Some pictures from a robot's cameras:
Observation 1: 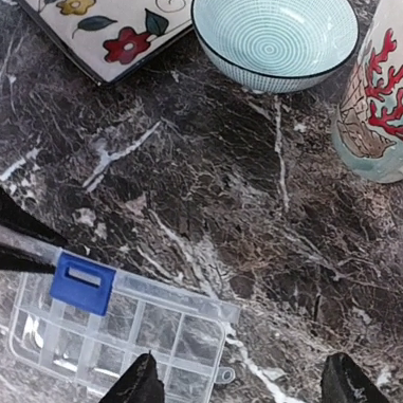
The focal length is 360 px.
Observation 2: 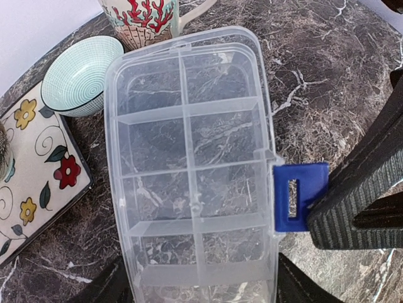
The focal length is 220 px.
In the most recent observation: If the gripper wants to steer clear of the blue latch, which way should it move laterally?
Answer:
left
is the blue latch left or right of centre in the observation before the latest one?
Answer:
left
